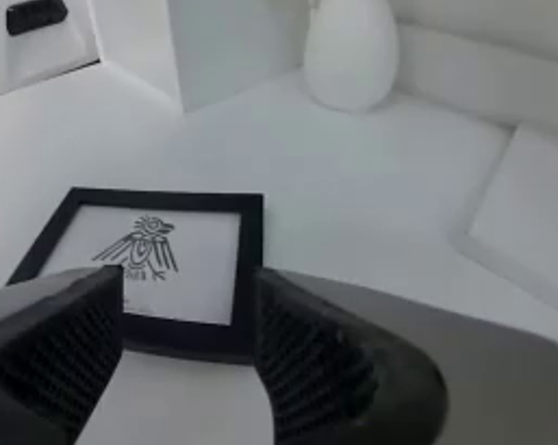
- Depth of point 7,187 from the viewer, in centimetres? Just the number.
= 24.3
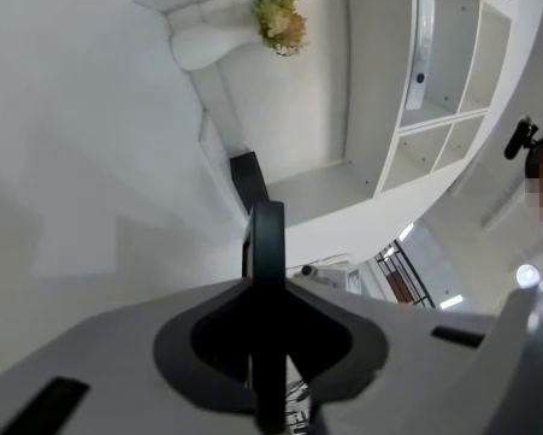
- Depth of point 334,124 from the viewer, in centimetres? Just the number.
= 63.1
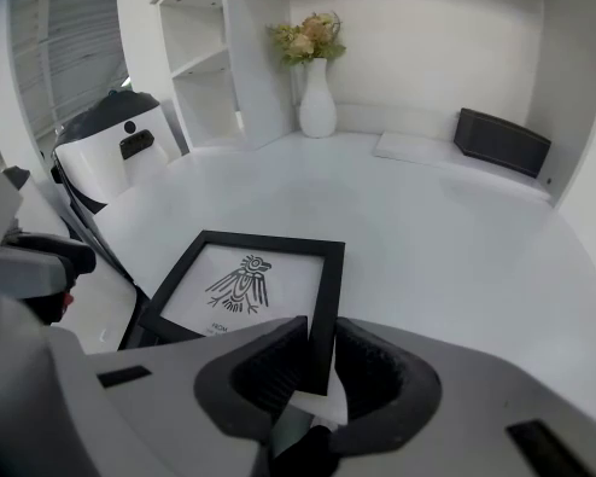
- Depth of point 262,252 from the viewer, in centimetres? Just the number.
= 16.0
